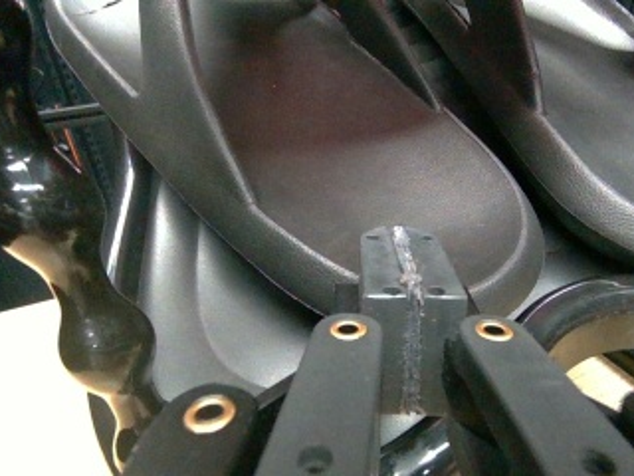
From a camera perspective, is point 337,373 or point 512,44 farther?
point 512,44

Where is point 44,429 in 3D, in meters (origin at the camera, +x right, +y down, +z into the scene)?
(-0.168, 0.119, 0.280)

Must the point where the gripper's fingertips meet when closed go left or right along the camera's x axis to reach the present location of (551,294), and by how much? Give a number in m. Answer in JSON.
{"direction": "right", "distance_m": 0.055}

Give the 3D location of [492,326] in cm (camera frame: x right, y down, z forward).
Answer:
(3.0, 1.5, 7.0)

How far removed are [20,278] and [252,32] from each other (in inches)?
50.32

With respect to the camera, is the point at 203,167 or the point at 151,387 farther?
the point at 203,167

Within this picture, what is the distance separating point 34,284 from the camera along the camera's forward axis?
1.234 meters

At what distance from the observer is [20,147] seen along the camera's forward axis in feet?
0.223

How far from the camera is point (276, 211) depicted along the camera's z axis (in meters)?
0.135

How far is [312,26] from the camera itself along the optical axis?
19.6cm

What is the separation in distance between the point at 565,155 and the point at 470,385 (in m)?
0.120

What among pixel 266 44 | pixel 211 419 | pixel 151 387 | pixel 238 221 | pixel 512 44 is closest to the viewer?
pixel 211 419

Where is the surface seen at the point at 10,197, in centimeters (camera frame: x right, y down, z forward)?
(-4.6, -0.6, 6.8)

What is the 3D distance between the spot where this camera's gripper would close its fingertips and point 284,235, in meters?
0.033

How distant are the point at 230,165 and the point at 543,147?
11.4 cm

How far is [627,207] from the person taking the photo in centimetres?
13.4

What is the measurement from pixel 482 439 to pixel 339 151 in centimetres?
11.4

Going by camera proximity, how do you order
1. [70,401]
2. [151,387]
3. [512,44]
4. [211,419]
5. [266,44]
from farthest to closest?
[70,401]
[266,44]
[512,44]
[151,387]
[211,419]

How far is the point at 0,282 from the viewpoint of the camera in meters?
1.169

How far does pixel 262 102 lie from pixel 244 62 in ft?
0.081

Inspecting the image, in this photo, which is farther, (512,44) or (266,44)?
(266,44)

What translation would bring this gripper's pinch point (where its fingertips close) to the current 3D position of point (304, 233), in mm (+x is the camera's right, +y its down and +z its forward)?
(-22, -9, 8)

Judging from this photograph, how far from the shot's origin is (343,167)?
0.153 meters

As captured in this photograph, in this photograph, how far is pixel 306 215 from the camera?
0.133 metres

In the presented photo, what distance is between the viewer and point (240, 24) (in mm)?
192

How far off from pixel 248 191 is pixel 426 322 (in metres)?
0.076

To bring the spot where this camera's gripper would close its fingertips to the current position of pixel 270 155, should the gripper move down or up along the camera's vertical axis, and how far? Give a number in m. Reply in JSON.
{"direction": "up", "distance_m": 0.036}
